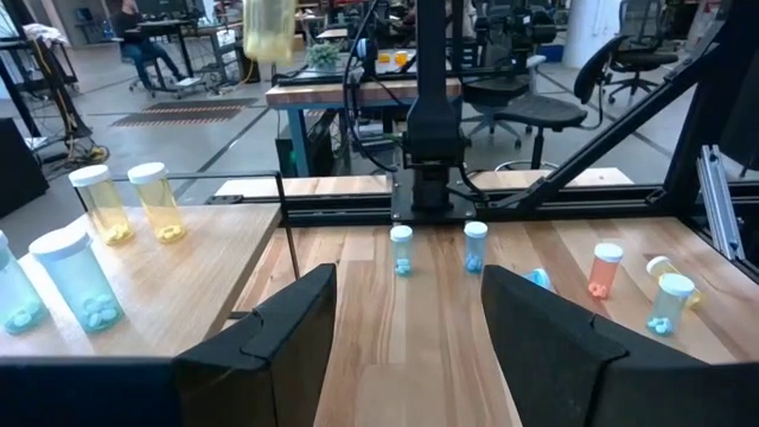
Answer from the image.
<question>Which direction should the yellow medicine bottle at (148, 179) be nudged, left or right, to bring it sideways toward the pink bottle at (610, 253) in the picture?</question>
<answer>Right</answer>
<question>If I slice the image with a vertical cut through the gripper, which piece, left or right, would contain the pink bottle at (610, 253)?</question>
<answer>Right</answer>
